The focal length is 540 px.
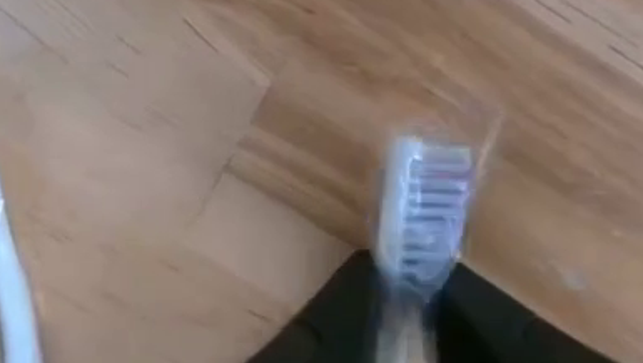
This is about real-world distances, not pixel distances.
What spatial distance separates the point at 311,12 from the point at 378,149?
0.097 ft

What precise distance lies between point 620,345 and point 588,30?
0.208 feet

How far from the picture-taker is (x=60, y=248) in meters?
0.109

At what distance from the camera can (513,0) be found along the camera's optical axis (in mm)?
103

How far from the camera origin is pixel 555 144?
104 mm

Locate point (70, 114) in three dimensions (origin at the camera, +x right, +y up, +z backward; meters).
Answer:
(-0.049, 0.013, -0.107)

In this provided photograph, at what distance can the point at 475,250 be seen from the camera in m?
0.106

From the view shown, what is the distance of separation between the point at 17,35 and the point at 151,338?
0.064 metres

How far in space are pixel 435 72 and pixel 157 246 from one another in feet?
0.211

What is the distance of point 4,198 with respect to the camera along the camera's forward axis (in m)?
0.109

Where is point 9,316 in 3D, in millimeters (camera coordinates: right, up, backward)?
(-61, -26, -109)

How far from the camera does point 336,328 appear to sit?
7.1 cm

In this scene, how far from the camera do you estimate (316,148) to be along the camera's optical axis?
0.348 feet

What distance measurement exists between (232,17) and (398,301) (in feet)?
0.208

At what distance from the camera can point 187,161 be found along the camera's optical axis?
0.107 m

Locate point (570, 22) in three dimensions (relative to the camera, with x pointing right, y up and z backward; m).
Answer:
(0.049, 0.031, -0.103)

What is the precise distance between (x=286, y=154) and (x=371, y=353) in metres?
0.046

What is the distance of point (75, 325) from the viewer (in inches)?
4.29
